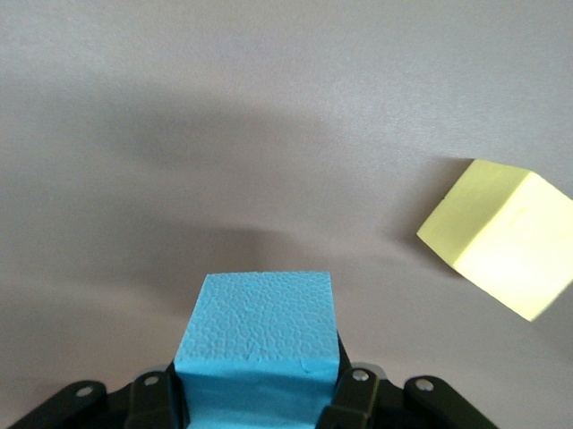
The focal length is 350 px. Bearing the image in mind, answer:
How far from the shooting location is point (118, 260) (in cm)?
24.9

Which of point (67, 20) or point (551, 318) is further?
point (551, 318)

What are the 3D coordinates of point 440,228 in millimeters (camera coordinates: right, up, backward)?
(94, -8, -215)

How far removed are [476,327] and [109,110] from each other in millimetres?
299

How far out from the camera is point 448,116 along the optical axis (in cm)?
21.8

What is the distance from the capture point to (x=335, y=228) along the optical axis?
23.9cm

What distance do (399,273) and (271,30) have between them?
181mm

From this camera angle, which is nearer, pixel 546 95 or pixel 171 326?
pixel 546 95

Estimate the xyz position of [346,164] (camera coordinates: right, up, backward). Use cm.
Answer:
(3.8, 3.4, -22.7)

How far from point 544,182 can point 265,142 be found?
0.15m

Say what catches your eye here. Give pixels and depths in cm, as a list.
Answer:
- blue cube (258, 349): 12.1 cm

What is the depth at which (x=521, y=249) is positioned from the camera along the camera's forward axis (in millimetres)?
176

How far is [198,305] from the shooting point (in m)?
0.15

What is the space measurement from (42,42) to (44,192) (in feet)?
0.32

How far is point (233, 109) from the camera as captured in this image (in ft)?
0.72

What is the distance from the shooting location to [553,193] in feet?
0.56

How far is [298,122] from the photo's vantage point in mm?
221

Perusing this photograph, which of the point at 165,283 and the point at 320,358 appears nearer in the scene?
the point at 320,358
